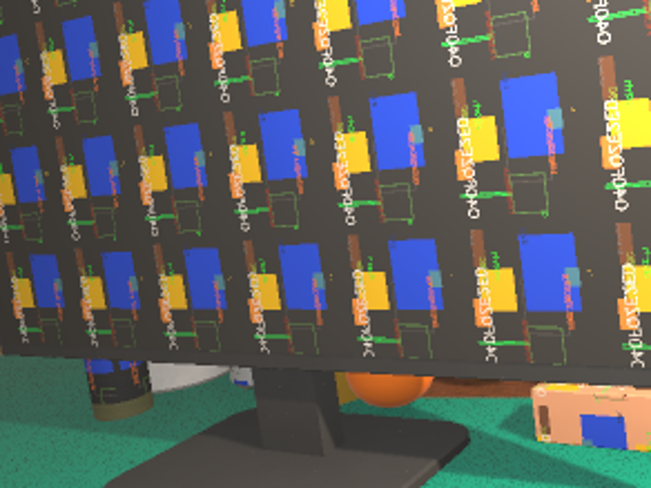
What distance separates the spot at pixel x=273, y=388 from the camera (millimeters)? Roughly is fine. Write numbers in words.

Six hundred thirty-two millimetres

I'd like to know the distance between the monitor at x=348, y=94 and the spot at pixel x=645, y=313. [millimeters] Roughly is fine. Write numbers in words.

Two hundred eighteen millimetres

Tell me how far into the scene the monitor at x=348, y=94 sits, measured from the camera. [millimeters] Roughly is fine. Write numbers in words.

Five hundred thirty-three millimetres

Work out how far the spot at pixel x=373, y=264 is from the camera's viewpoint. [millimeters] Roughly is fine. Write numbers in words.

Five hundred forty-seven millimetres

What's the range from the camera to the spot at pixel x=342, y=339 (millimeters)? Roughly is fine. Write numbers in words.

Five hundred seventy-four millimetres

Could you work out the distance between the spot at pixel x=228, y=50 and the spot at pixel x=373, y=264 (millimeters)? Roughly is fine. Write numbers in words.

One hundred seventy-two millimetres

